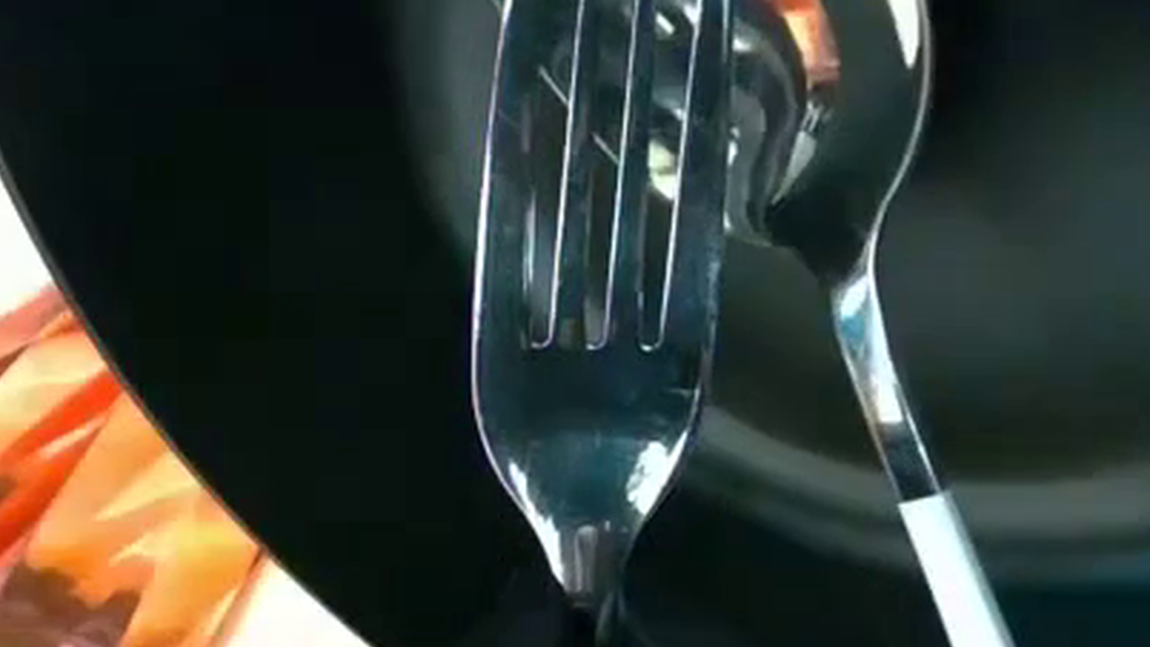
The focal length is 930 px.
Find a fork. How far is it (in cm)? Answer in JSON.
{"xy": [590, 339], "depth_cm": 9.8}
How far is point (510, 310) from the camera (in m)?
0.099
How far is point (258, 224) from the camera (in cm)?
12.3
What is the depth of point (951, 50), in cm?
10.1
